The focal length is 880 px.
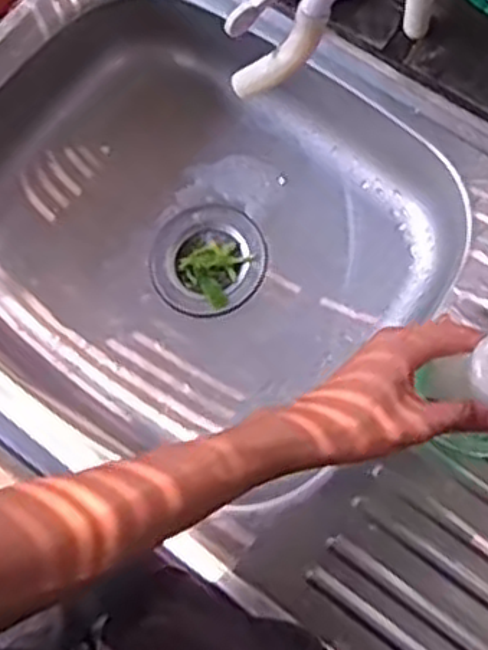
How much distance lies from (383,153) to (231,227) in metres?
0.168

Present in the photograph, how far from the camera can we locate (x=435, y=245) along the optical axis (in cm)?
80.2

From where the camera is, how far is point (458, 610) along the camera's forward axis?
648mm

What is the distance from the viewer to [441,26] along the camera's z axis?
28.83 inches

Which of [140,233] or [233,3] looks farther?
[140,233]

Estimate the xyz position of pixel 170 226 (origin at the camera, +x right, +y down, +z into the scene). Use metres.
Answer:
(-0.072, -0.100, 0.885)

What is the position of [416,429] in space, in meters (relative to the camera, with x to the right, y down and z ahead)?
(0.107, 0.062, 0.551)

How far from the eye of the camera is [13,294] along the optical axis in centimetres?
87.4

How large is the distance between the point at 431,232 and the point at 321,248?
0.356 ft

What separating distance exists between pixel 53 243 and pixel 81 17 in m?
0.221

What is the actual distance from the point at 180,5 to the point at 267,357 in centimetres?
34.1

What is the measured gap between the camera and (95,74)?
0.854m

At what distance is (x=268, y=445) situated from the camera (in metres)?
0.532

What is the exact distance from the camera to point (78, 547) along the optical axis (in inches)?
19.43

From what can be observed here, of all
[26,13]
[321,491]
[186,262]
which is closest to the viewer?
[321,491]

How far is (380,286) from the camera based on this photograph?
0.819 meters

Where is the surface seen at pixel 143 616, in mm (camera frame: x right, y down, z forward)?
(-56, 166, 565)

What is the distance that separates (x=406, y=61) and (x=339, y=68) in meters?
0.062

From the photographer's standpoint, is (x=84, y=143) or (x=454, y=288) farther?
(x=84, y=143)

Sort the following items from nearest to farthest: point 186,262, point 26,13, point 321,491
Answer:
point 321,491 → point 26,13 → point 186,262

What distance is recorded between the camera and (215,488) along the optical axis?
20.76 inches

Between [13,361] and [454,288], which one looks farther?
[13,361]

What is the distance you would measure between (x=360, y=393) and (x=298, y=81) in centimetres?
41.0
